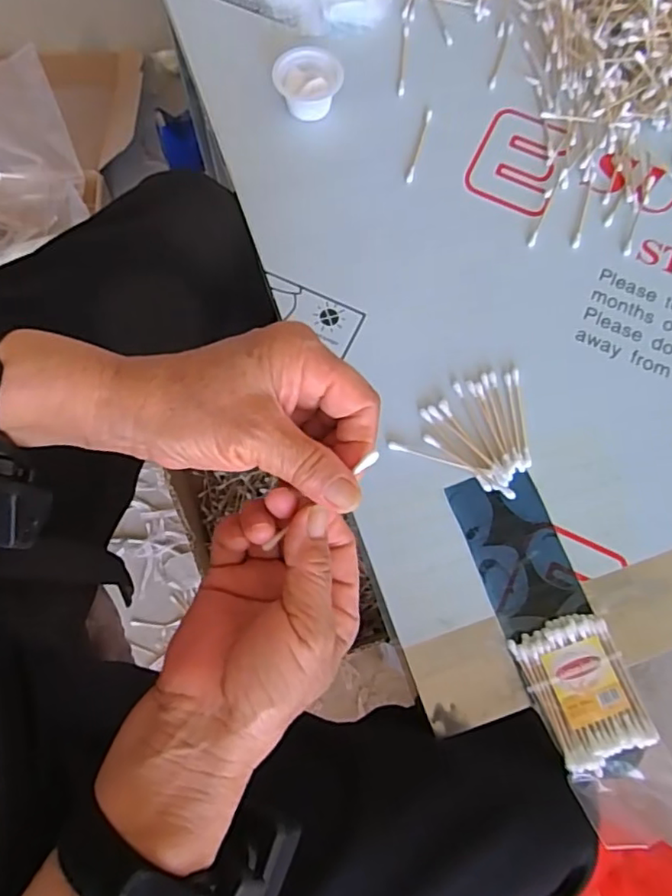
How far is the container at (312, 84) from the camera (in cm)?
48.1
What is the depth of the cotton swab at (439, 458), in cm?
40.8
